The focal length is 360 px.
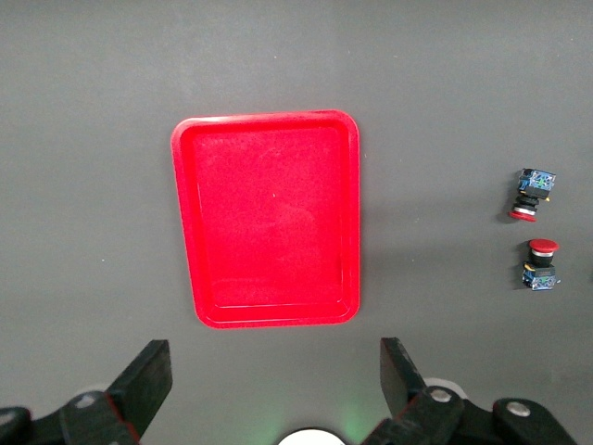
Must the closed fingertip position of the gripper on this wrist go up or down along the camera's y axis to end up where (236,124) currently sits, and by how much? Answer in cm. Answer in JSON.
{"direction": "up", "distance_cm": 20.7}

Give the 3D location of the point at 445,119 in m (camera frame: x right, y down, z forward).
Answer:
(0.214, -0.157, 0.523)

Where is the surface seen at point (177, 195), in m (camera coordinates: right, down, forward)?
(-0.188, -0.048, 0.554)

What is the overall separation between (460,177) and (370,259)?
188mm

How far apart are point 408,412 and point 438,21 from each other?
0.536 metres

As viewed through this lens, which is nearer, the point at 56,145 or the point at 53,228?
the point at 56,145

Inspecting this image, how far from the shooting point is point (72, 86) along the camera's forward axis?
51.0 centimetres

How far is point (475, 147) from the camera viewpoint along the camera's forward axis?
535mm

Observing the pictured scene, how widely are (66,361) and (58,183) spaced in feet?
1.063

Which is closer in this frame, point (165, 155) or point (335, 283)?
point (165, 155)

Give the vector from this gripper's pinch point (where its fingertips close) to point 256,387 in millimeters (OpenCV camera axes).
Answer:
(-69, 233, 490)

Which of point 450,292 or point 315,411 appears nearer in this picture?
point 450,292

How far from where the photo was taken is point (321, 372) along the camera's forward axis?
645mm

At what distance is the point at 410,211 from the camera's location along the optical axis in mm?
563

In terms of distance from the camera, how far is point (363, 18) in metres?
0.486

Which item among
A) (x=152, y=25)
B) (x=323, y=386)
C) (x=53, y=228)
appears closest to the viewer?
(x=152, y=25)

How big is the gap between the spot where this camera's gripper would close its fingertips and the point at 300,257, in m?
0.418

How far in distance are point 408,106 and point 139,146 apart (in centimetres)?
40.0

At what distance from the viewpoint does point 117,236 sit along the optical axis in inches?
22.56

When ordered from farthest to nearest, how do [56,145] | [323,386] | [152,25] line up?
[323,386], [56,145], [152,25]

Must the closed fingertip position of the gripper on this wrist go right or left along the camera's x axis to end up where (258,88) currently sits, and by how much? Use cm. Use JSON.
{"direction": "left", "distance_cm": 4.9}

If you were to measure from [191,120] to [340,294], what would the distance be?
356mm

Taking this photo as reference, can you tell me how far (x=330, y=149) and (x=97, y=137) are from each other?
34.6 centimetres

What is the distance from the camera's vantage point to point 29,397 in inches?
25.91

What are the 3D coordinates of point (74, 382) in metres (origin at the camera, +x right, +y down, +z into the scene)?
(-0.411, 0.285, 0.650)

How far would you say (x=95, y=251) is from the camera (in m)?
0.580

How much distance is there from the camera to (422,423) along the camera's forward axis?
90 millimetres
